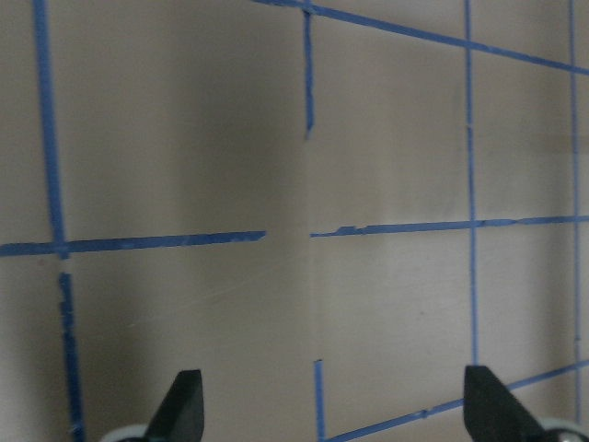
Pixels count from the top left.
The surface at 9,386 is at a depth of 34.7 centimeters.
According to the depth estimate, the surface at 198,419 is 13.9 centimeters from the camera.
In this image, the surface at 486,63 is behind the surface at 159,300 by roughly 18.3 centimeters.
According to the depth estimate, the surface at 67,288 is 36.3 centimeters from the camera.
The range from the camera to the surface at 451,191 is 56.0 centimeters.
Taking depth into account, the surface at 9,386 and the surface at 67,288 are 8.9 centimeters apart.
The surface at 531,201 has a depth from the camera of 63.4 centimeters.
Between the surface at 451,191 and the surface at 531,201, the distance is 16.4 centimeters.
